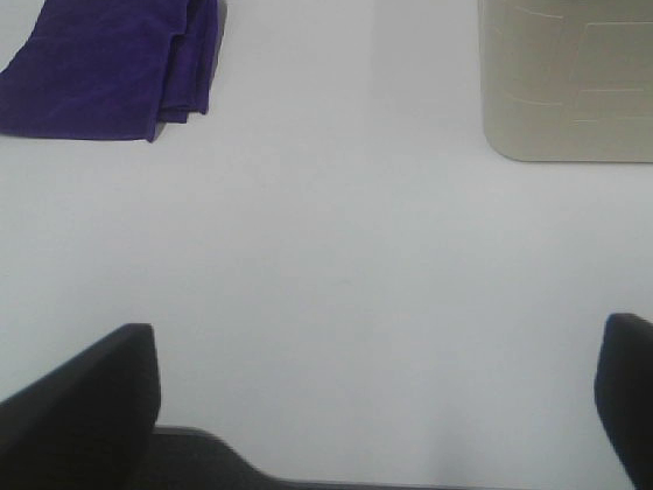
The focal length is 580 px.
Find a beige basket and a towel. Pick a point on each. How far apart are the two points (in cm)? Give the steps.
Beige basket: at (612, 55), depth ≈ 33.0 cm
Towel: at (111, 61), depth ≈ 50.4 cm
Offset across the image ≈ 36.1 cm
Depth offset = 50.4 - 33.0 = 17.4 cm
Straight-line distance = √(offset across the image² + depth offset²) = √(36.1² + 17.4²) = 40.1 cm
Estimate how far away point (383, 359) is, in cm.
36.1
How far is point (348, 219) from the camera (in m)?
0.418
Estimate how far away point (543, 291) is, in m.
0.380
